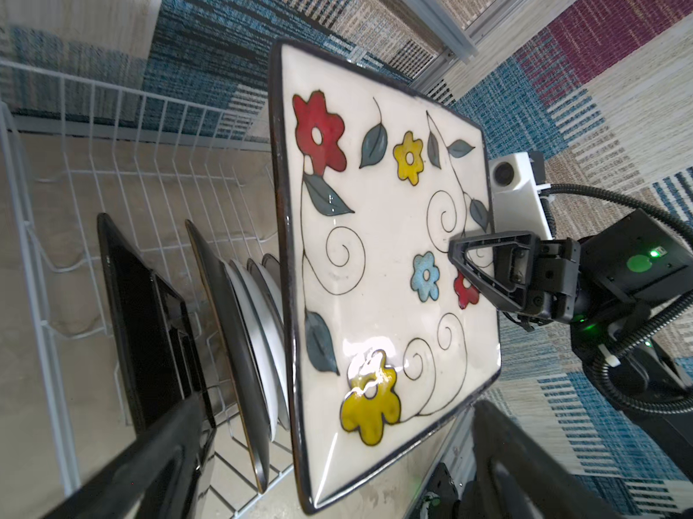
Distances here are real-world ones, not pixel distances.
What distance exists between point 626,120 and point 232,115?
0.711m

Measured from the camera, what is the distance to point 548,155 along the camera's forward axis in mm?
600

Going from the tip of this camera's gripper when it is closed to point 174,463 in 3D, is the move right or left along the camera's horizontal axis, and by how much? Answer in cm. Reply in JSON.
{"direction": "left", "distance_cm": 4.0}

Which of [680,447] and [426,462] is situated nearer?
[680,447]

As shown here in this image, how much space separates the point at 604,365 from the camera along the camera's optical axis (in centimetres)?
28.4

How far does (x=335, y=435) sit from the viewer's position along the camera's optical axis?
156 mm

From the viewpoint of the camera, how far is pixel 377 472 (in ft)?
0.563

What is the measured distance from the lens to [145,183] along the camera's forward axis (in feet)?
1.394

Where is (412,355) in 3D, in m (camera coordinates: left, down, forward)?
(-0.044, 0.060, 0.200)

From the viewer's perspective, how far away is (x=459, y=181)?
0.811 ft

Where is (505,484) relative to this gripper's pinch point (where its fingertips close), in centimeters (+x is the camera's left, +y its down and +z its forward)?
(-5.0, 1.2, -0.9)

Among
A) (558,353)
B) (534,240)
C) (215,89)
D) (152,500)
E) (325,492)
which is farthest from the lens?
(558,353)

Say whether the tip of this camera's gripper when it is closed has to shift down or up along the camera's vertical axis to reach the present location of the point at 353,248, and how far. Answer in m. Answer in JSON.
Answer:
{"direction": "up", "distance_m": 0.054}

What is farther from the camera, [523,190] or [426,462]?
[426,462]

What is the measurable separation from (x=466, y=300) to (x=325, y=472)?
0.164 meters

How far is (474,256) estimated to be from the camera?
255 mm

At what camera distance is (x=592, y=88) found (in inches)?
21.33

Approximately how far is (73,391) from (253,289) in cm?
21.8

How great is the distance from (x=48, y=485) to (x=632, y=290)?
1.851 feet

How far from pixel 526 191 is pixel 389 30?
0.439 meters

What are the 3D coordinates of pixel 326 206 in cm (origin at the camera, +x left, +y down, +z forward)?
(1.2, -2.8, 16.1)

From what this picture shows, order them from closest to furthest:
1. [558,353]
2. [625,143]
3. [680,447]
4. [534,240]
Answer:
[534,240], [680,447], [625,143], [558,353]

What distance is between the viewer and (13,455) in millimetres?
255

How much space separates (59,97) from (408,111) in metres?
0.467

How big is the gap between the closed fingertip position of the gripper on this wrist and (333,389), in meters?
0.064

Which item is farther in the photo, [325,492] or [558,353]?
[558,353]

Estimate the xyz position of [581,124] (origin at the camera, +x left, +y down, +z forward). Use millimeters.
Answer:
(-443, -240, 561)
